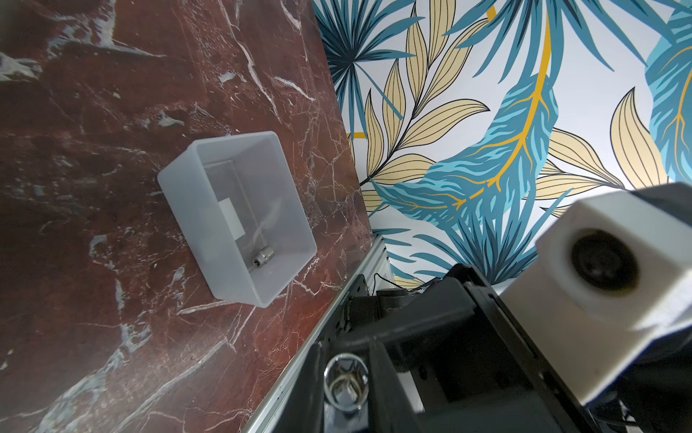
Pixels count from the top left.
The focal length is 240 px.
Measured from the camera, the shiny steel socket located at x=345, y=379 is 7 centimeters away.
The spot at x=473, y=114 and the shiny steel socket located at x=345, y=379 sit about 65 centimeters from each other.
Judging by eye, the spot at x=278, y=116 is 40 centimeters from the camera.
